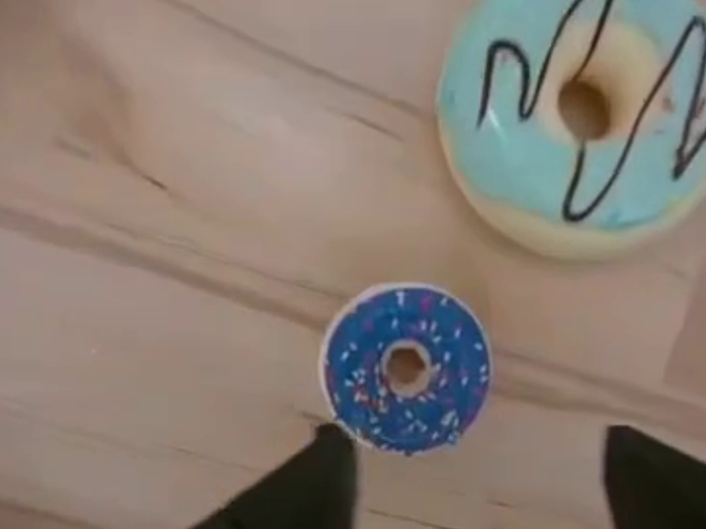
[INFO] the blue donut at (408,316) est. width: 45 millimetres.
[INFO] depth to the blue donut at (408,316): 171 millimetres.
